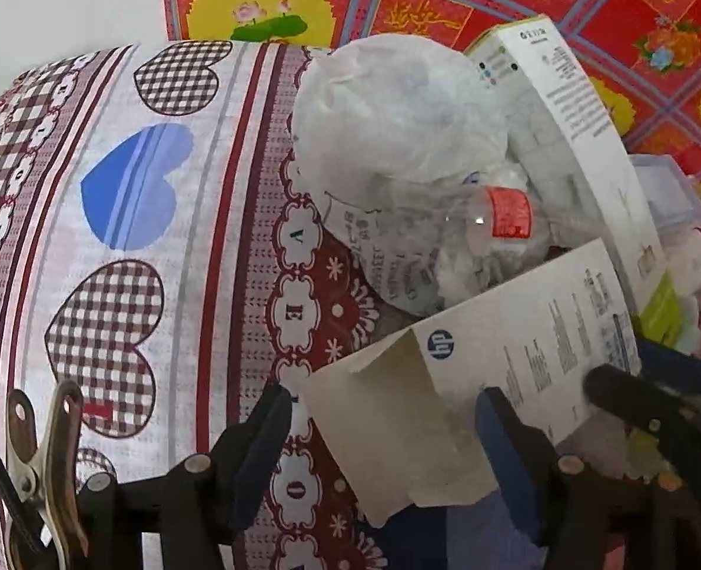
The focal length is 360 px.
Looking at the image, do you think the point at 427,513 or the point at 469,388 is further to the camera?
the point at 427,513

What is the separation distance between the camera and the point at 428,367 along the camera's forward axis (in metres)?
0.114

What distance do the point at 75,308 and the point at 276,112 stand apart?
0.157 metres

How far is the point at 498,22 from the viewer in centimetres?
19.2

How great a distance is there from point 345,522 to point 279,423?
2.85 inches

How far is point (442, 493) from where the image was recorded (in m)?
0.114

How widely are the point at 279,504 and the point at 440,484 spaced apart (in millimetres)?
68

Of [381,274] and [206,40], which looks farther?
[206,40]

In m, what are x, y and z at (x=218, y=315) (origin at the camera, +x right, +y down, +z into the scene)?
(-0.060, 0.013, 0.154)

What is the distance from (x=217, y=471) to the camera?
7.2 centimetres

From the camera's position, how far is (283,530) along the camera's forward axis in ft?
0.411

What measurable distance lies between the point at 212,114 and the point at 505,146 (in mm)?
169

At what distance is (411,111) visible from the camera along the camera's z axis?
0.153m

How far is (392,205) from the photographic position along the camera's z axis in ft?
0.514

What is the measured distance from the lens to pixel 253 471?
0.078 metres

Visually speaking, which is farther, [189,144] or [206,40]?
[206,40]

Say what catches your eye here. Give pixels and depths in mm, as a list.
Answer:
- white HP box [489,362]: 119 mm
- heart-patterned cloth [118,248]: 155 mm

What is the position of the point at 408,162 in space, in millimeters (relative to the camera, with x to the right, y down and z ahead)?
(25, -55, 154)
